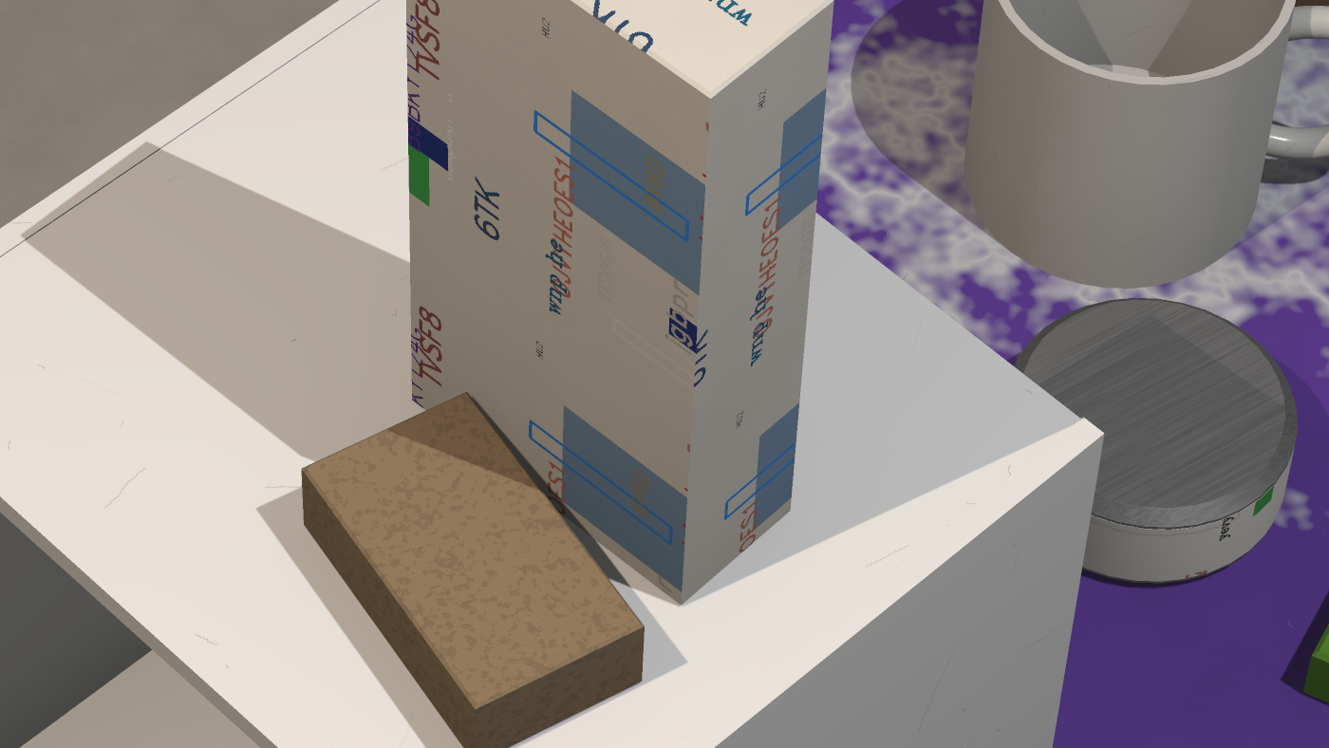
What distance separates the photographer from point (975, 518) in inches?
45.92

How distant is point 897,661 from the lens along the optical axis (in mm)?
1173

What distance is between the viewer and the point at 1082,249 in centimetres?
147.5

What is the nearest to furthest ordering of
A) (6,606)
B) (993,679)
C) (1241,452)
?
(993,679), (6,606), (1241,452)

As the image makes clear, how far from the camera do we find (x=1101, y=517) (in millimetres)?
1393

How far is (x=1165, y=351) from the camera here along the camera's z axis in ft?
4.680

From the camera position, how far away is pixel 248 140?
123.5 cm

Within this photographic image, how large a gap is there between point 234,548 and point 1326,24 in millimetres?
443

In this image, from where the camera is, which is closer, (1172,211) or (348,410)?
(348,410)

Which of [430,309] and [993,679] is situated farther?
[993,679]

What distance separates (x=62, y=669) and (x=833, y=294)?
27.3 centimetres

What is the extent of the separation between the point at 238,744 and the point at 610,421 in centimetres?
28.3

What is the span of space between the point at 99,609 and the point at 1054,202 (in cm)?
31.9

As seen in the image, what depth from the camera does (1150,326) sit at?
4.699 ft

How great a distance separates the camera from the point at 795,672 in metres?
1.137

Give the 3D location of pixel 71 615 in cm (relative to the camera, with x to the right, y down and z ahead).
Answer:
(-16.3, 6.6, 133.8)

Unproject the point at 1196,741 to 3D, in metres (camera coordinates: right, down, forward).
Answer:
(0.151, 0.104, 1.383)

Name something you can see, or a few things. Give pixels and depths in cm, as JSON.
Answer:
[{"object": "box", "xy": [472, 575], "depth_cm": 112.3}]
